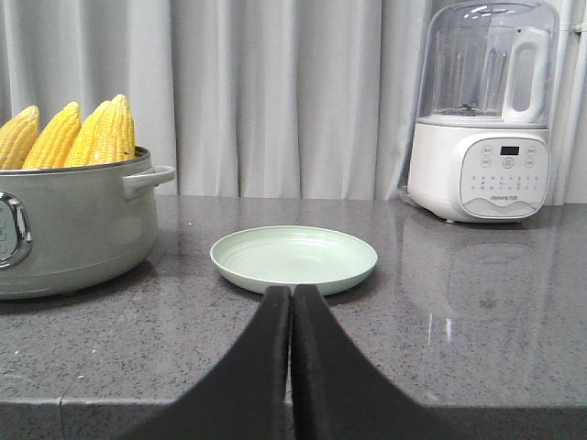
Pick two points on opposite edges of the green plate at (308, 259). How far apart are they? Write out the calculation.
True span ≈ 19.2 cm
Edges: (210, 257), (376, 262)
Apparent span = √((376 - 210)² + (262 - 257)²) = 166 px
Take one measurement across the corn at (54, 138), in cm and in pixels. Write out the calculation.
True span ≈ 4.0 cm
Edges: (42, 131), (70, 147)
Apparent span = √((70 - 42)² + (147 - 131)²) = 32 px
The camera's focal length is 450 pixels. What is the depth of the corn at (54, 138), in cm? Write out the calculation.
Distance from the camera = focal length × true span / apparent span = 450 × 4.0 / 32 = 56.2 cm
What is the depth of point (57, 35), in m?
0.873
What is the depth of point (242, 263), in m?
0.555
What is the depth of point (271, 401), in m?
0.068
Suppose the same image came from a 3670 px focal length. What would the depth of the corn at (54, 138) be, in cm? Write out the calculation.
Distance from the camera = focal length × true span / apparent span = 3670 × 4.0 / 32 = 458.8 cm
